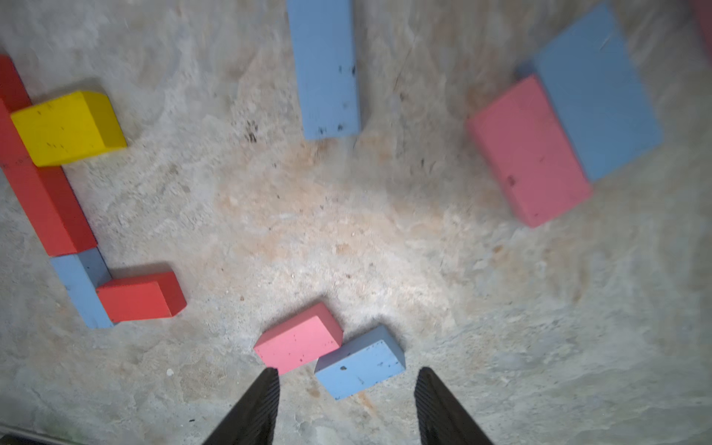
Query: distance camera the spare pink block
Use inches. Round it.
Result: 7 inches
Query: Is the spare pink block on the left or right of the gripper as seen in the photo?
Result: left
